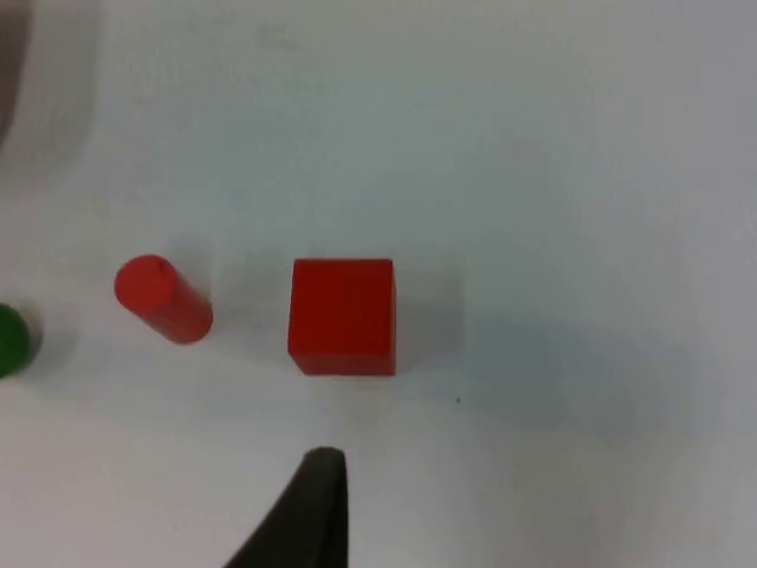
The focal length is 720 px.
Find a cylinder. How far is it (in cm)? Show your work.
Location: (161, 299)
Edge pixels: (143, 321), (185, 279)
Size in the image = √((185 − 143)² + (321 − 279)²) = 59 px
Actual size ≈ 2.7 cm
Distance = focal length × actual size ÷ size in the image = 720 × 2.7 ÷ 59 = 32.9 cm
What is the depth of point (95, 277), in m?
0.400
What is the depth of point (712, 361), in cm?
35.9
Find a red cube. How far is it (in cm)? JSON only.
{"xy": [341, 317], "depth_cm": 32.6}
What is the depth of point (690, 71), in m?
0.419
